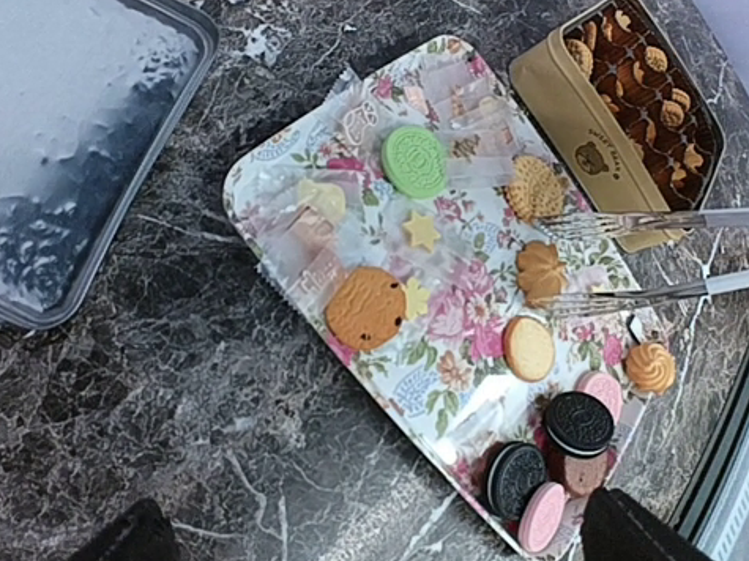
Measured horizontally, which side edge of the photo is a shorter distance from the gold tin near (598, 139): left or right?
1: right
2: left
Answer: 1: right
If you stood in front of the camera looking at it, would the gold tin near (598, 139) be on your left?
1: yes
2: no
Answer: 1: yes
